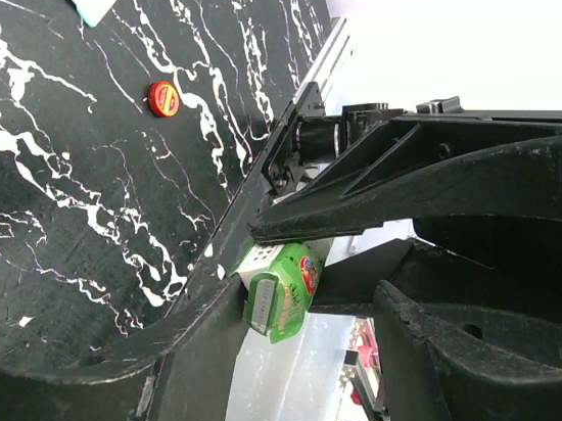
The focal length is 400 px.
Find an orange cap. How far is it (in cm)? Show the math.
Position in the image: (161, 95)
Edge pixels: (164, 82), (164, 117)
Size in the image = 117 - 82 = 35 px
Real size ≈ 2.6 cm
Depth = focal length * real size / size in the image = 400 * 2.6 / 35 = 29.7 cm
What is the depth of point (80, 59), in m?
0.244
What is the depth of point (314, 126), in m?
0.506
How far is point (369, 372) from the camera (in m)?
0.923
